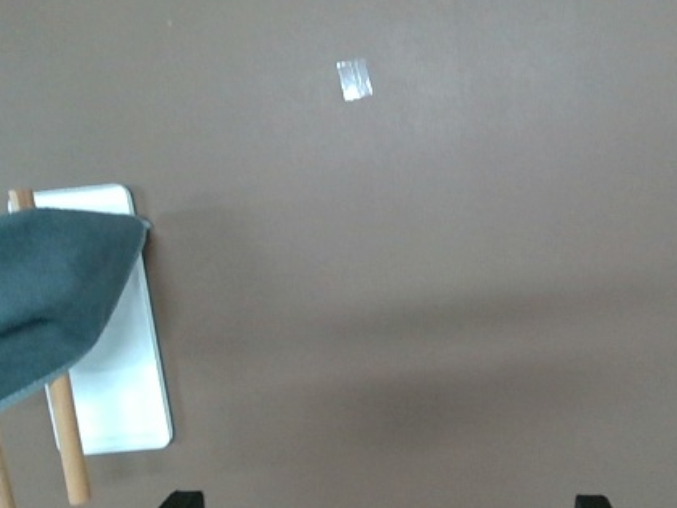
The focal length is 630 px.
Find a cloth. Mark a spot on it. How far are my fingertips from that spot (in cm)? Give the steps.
Where the fingertips would meet: at (393, 506), depth ≈ 16.4 cm
Cloth: at (20, 287), depth ≈ 42.8 cm
Forward = object depth - fingertip depth = 42.8 - 16.4 = 26.4 cm
Right of the fingertips ≈ -27.4 cm
Down from the fingertips ≈ -5.0 cm
Total distance = sqrt(forward^2 + right^2 + down^2) = sqrt(26.4^2 + (-27.4)^2 + (-5.0)^2) = 38.4 cm
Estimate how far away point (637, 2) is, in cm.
51.4
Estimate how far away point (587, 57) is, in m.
0.522
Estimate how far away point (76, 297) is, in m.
0.450
